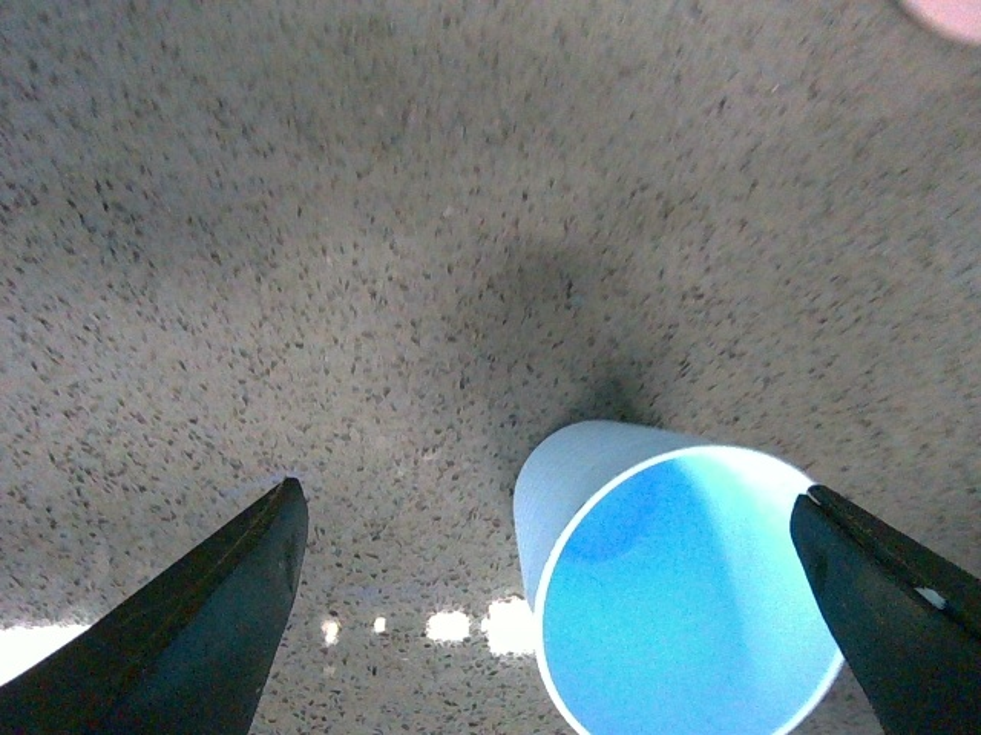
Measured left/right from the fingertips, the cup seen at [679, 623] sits 0.05 meters right.
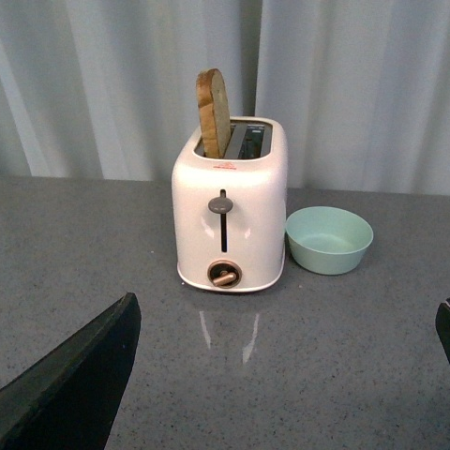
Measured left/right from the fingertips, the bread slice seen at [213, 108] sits 0.05 meters left.
